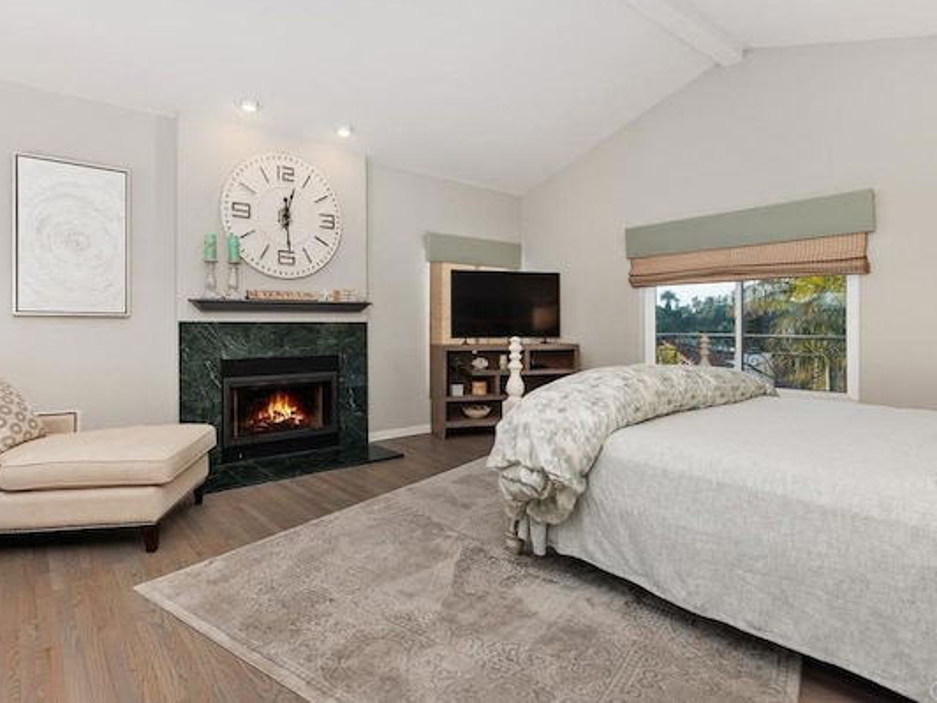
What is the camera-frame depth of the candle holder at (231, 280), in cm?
373.8
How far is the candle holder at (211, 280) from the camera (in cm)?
366.2
